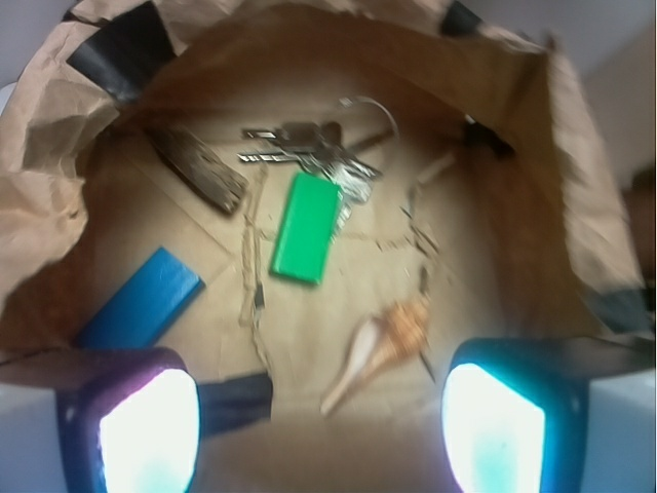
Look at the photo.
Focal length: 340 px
[request] i need the depth for the surface at <134, 47>
Answer in inches.
[reply] roughly 4.7in
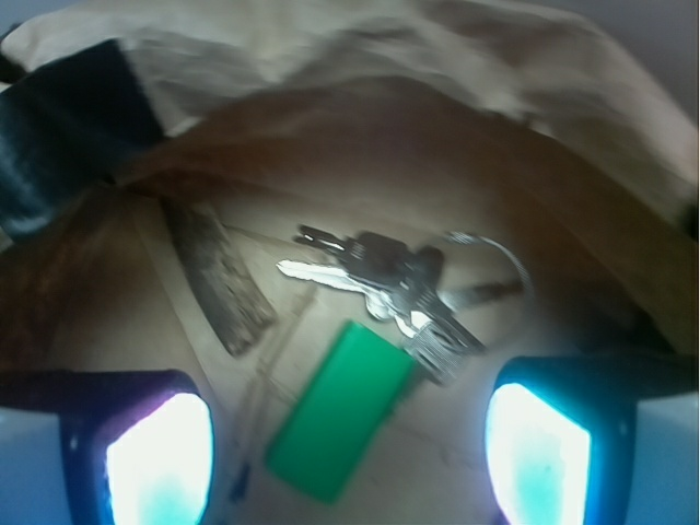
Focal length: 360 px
[request] i need the depth for the surface at <312, 375>
Answer in inches.
[reply] roughly 5.7in
